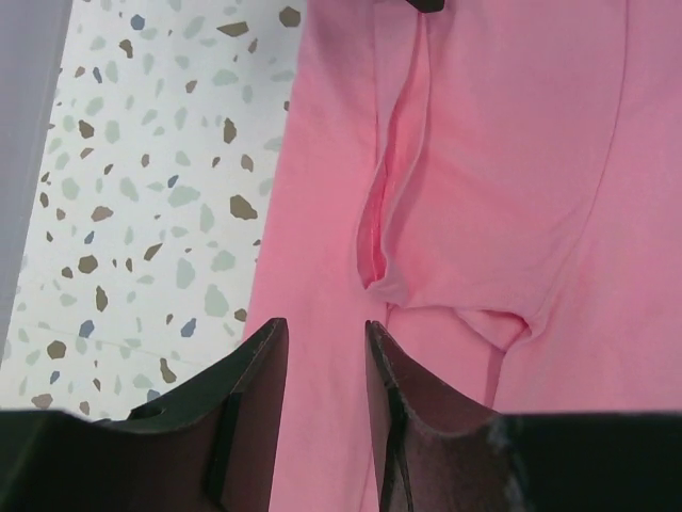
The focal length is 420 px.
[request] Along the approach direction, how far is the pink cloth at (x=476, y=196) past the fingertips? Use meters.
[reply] Something like 0.110 meters.
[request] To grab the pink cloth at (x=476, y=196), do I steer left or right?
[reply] Going by the photo, right.
